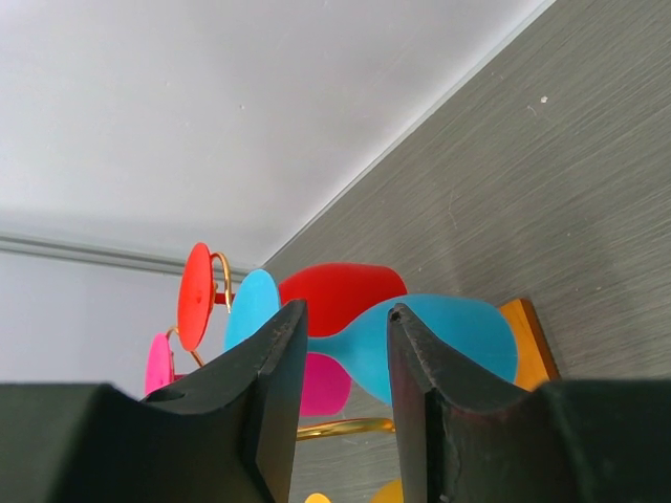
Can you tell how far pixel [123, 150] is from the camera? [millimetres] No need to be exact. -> 692 millimeters
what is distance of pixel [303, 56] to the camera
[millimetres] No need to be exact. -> 581 millimeters
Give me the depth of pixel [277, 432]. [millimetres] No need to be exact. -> 90 millimeters
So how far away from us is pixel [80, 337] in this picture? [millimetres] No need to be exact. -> 847 millimeters
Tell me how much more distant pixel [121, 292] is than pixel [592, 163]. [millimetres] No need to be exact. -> 473 millimeters
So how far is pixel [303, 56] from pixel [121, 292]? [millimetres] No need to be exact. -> 614 millimeters
